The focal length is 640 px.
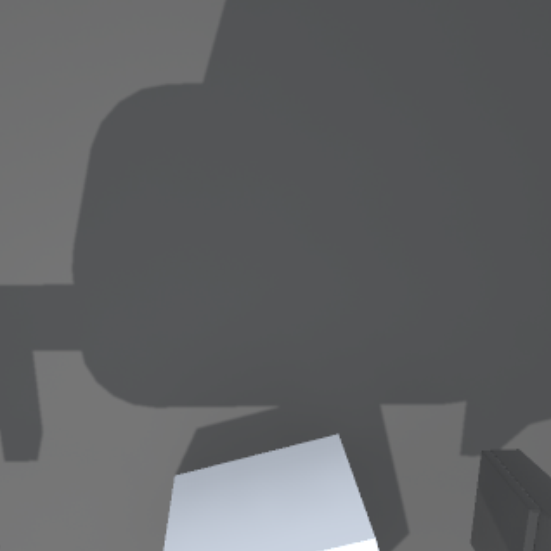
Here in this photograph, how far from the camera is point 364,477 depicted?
16.1 centimetres

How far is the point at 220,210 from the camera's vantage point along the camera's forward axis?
0.470 feet

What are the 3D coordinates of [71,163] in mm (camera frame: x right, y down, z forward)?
(-44, -24, 139)

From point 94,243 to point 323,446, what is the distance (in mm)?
72

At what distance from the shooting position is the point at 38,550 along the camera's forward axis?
159 mm

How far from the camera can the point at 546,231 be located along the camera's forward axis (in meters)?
0.15

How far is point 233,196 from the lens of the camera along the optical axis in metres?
0.14

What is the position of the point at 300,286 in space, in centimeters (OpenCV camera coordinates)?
(0.6, 0.3, 14.8)

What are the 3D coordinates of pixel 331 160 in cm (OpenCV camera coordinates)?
(1.2, -2.4, 14.3)

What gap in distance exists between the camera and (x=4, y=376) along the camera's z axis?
148mm

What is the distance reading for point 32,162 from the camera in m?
0.14

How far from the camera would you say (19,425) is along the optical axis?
151 millimetres

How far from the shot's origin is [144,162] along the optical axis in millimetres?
140
